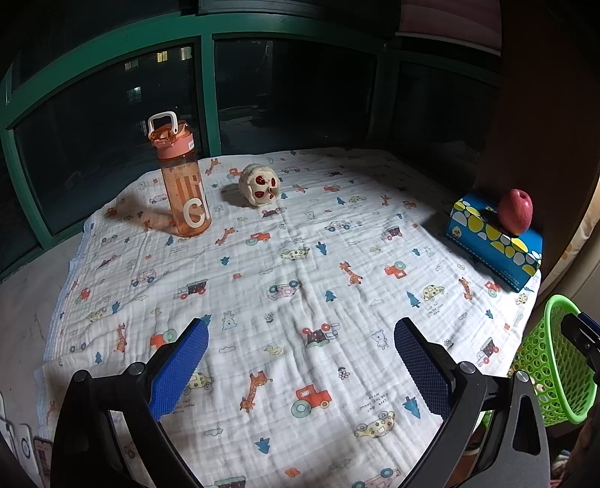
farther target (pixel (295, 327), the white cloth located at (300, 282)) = white cloth located at (300, 282)
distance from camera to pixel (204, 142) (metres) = 0.52
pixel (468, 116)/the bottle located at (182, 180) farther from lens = pixel (468, 116)
